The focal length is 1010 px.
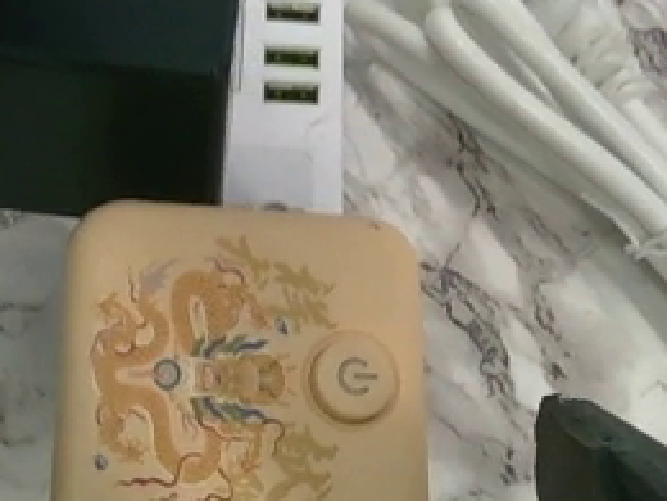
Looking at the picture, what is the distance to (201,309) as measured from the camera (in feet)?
0.498

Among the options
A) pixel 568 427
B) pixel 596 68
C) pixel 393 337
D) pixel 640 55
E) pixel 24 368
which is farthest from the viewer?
pixel 640 55

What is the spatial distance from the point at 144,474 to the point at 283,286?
0.116ft

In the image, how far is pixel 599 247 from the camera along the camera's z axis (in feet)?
0.873

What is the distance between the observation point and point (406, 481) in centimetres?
15.1

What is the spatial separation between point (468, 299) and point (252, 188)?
2.58 inches

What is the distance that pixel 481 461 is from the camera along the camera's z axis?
243mm

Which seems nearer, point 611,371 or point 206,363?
point 206,363

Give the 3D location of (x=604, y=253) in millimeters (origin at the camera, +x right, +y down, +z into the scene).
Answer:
(71, 1, 266)

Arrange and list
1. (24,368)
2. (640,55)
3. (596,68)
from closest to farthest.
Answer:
1. (24,368)
2. (596,68)
3. (640,55)

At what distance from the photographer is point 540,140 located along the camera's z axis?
0.763 feet

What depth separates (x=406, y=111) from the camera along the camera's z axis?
273 millimetres

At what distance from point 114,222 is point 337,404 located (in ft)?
0.144

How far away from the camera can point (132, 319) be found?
149 mm

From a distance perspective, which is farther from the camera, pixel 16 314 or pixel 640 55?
pixel 640 55

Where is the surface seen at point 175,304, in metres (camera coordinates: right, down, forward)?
(-0.024, 0.008, 0.151)

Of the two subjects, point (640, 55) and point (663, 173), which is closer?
point (663, 173)

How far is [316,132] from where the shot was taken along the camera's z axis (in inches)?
9.20

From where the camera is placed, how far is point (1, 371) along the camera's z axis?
23.6cm

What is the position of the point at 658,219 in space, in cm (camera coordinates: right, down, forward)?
(7.5, -0.7, 23.5)

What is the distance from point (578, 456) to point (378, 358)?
0.036 meters

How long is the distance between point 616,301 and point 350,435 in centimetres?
13.2

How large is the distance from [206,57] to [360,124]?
0.115 meters
